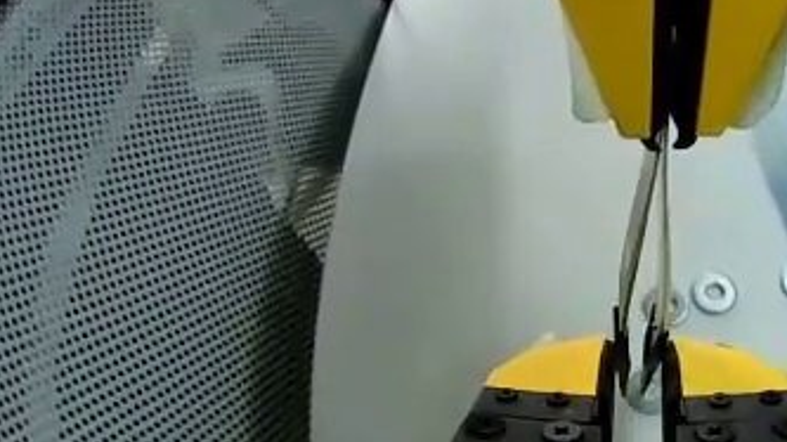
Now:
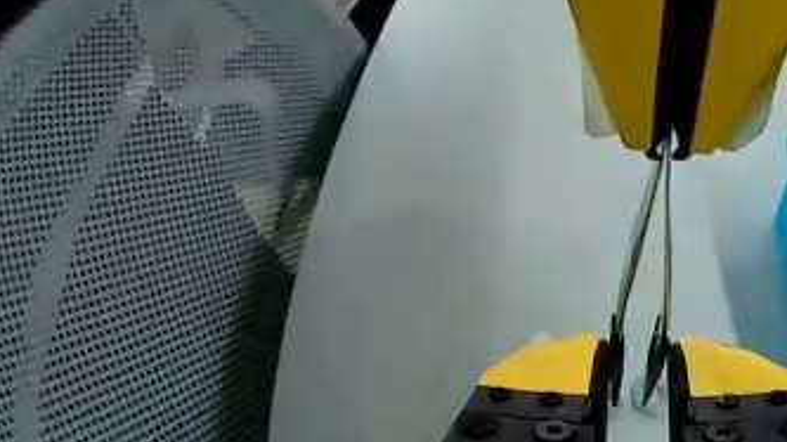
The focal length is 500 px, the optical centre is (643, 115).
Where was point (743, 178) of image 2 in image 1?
hidden
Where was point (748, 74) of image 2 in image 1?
moved
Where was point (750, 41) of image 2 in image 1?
moved
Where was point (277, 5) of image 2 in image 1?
out of view
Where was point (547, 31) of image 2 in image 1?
out of view
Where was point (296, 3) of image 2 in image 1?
out of view
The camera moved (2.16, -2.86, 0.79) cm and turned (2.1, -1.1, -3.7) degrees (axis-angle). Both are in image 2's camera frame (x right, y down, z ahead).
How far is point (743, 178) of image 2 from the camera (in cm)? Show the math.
Match in image 1: hidden, so can't triangulate
Depth by eye ≈ 23.8 cm
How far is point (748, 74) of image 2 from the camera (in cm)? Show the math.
Match in image 1: it moved, so can't triangulate
Depth by eye ≈ 6.8 cm
